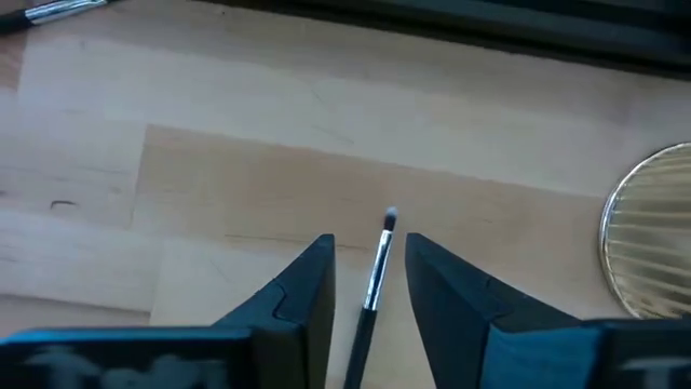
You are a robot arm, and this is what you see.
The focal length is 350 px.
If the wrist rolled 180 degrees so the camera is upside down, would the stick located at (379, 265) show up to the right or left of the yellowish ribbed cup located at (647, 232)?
right

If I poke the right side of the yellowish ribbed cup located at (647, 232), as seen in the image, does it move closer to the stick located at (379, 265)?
yes

